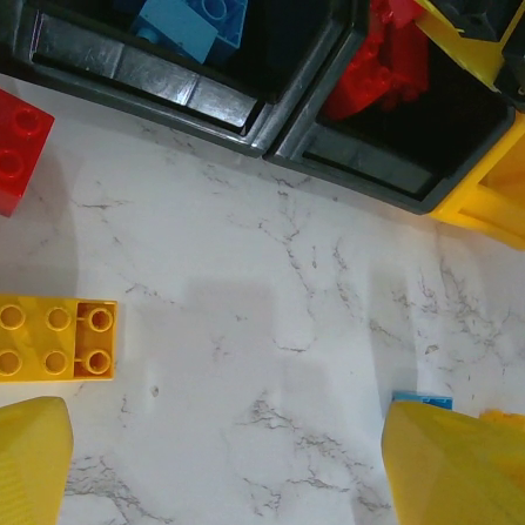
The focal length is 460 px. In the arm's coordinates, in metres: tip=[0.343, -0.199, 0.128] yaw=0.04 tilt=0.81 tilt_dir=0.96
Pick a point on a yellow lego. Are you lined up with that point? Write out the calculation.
Yellow lego: at (22, 338)
Where the gripper would land, going straight down: (92, 376)
Error right in the picture ≈ -0.025 m
Error up in the picture ≈ 0.014 m
Picture right, in the arm's axes = (cos(yaw), sin(yaw)) = (cos(0.04), sin(0.04)) = (0.999, 0.040)
Picture up, in the arm's axes = (-sin(yaw), cos(yaw)) = (-0.040, 0.999)
Move = error right × picture right + error up × picture up = -0.025 × (0.999, 0.040) + 0.014 × (-0.040, 0.999) = (-0.026, 0.013) m
Target = tip + move = (0.343, -0.199) + (-0.026, 0.013) = (0.317, -0.186) m
Distance to move = √((-0.026)² + 0.013²) = 0.029 m
Lined up (within 0.02 m)? 0.029 ≥ 0.02, so no
